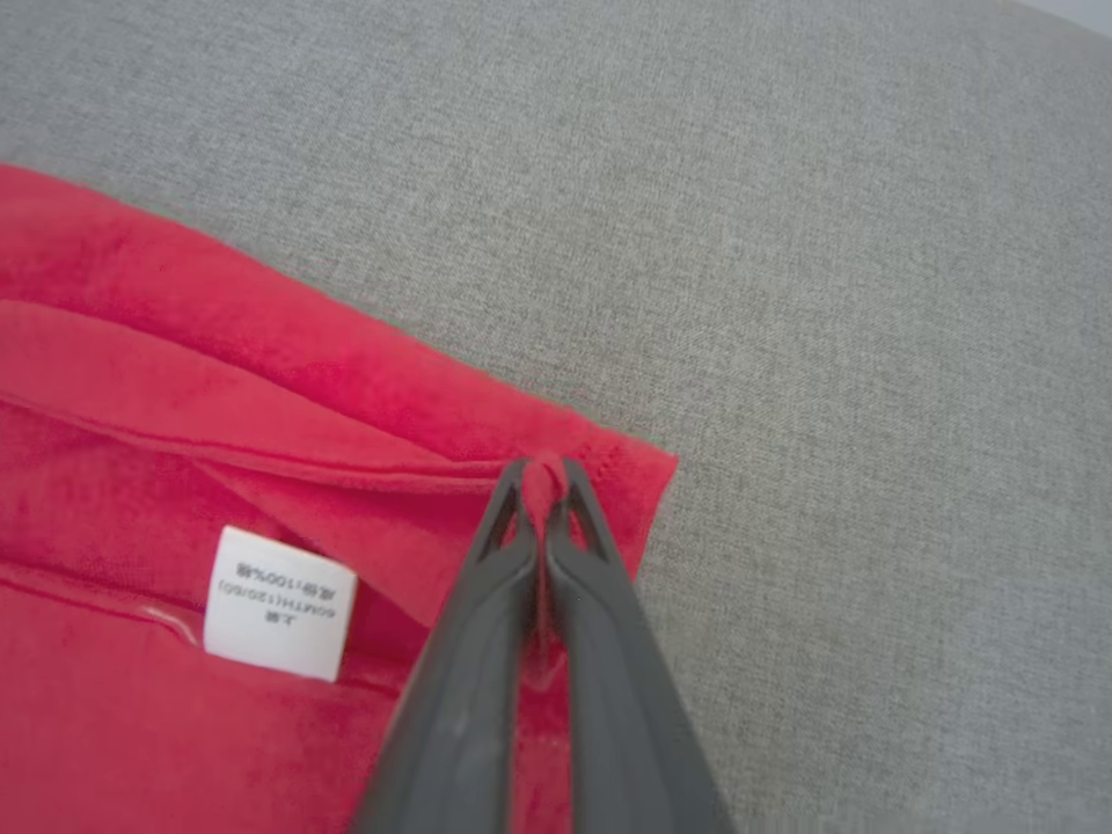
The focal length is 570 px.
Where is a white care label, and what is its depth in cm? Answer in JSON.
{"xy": [279, 601], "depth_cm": 10.0}
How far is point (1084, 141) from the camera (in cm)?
20.4
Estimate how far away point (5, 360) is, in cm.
11.7
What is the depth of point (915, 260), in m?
0.168
